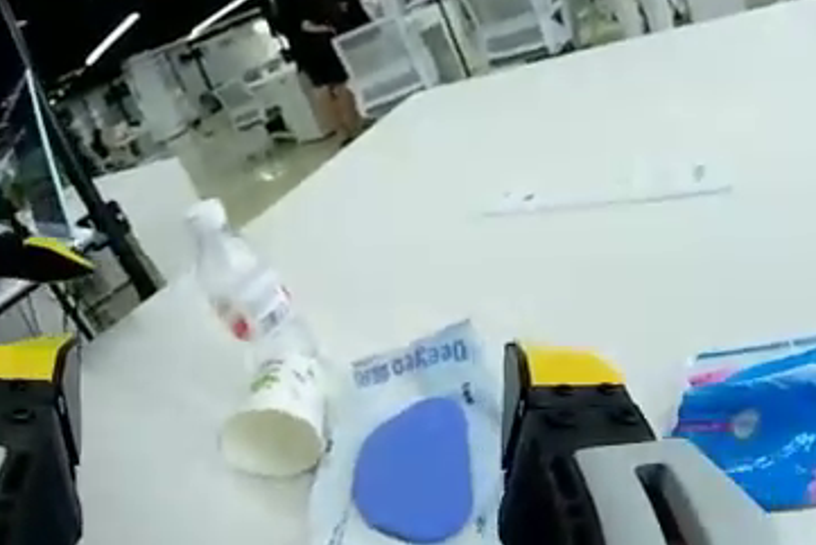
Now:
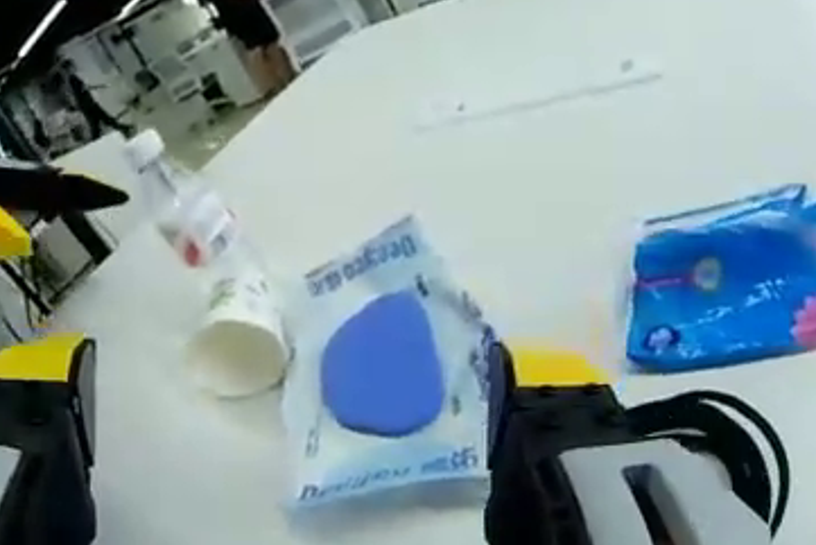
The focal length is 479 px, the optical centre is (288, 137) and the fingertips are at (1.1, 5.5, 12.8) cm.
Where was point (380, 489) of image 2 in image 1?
out of view
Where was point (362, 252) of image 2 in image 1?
[413, 349]
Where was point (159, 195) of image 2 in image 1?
[214, 266]
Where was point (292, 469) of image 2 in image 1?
out of view
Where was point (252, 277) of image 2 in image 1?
[299, 362]
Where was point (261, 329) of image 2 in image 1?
[302, 420]
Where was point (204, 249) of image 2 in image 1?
[253, 326]
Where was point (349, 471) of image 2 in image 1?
out of view
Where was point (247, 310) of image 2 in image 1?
[290, 399]
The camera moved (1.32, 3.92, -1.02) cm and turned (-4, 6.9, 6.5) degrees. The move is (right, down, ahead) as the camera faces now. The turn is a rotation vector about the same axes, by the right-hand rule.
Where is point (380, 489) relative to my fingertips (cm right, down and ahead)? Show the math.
Match in image 1: out of view, so can't triangulate
Depth ≈ 19.2 cm
Right of the camera ≈ 4.7 cm
Down from the camera ≈ 17.9 cm
Offset = (right, down, depth) - fingertips = (4.7, 17.9, 19.2) - (1.1, 5.5, 12.8) = (3.6, 12.4, 6.4) cm
Would closing now pinch that exact spot? no
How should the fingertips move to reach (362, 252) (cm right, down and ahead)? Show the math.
Match in image 1: (413, 349)
Lens distortion: too large to triangulate
Depth ≈ 35.2 cm
Right of the camera ≈ 5.6 cm
Down from the camera ≈ 8.7 cm
Offset = (right, down, depth) - fingertips = (5.6, 8.7, 35.2) - (1.1, 5.5, 12.8) = (4.5, 3.2, 22.4) cm
Would closing now pinch that exact spot? no
